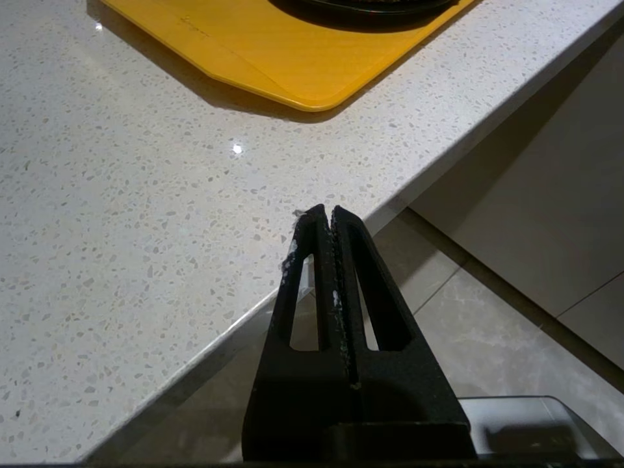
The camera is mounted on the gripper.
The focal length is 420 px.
range to the surface at (108, 143) (cm): 27
closer: the surface at (219, 344) or the surface at (433, 257): surface at (219, 344)
the surface at (101, 394) compared to the surface at (415, 49), nearer: surface at (101, 394)
